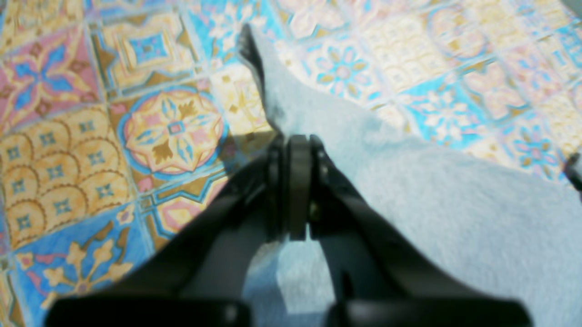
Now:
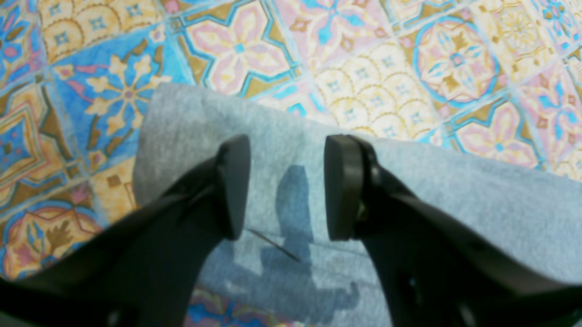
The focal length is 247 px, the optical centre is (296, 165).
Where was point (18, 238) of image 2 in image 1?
out of view
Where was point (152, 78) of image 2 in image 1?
[112, 266]
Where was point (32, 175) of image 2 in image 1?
out of view
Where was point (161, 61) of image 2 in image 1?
[125, 245]
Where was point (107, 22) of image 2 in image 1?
[74, 202]
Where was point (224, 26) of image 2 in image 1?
[197, 202]
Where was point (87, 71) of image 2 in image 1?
[41, 261]
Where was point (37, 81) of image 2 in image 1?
out of view
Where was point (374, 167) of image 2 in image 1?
on the gripper
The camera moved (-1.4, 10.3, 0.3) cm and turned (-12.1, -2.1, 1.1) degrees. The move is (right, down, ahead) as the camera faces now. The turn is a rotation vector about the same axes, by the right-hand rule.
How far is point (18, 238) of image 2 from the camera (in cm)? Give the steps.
Same point in image 1: out of view, so can't triangulate
Estimated depth ≈ 16.4 cm
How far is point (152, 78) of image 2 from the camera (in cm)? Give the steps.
Same point in image 1: (112, 266)
Lens distortion: small
Without the rotation = (112, 266) rotated by (12.1, 2.1, -1.1) degrees = (137, 211)
Shift in y = 211 - 78 = 133 px
Pixels from centre = 211 - 165 = 46 px
Depth = (focal length * move down - pixels from centre * move ahead) / shift = (247 * 10.3 - 46 * 0.3) / 133 = (2544.1 - 13.8) / 133 = 2530.3 / 133 = 19.0 cm
